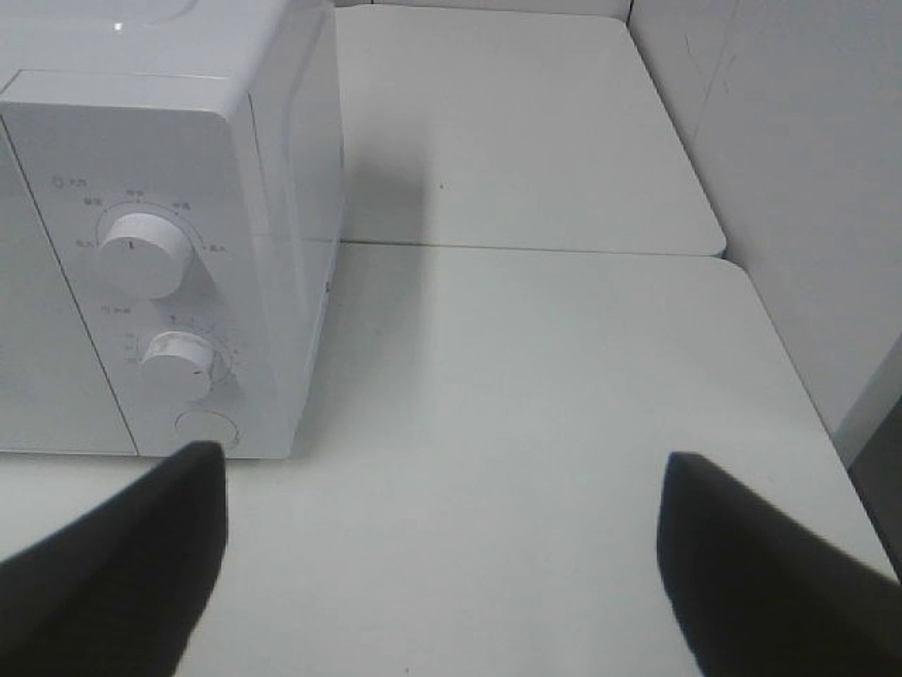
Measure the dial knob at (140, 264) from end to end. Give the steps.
True span ≈ 3.9 cm
Opposite edges: (127, 292), (163, 219)
Span in the image = √((163 − 127)² + (292 − 219)²) = 81 px
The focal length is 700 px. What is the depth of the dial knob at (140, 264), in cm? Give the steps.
Distance = focal length × true span / span in the image = 700 × 3.9 / 81 = 33.7 cm
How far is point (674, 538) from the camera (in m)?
0.12
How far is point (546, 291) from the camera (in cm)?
59.9
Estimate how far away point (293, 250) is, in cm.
42.1
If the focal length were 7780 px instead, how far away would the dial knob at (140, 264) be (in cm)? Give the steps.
Distance = focal length × true span / span in the image = 7780 × 3.9 / 81 = 374.6 cm
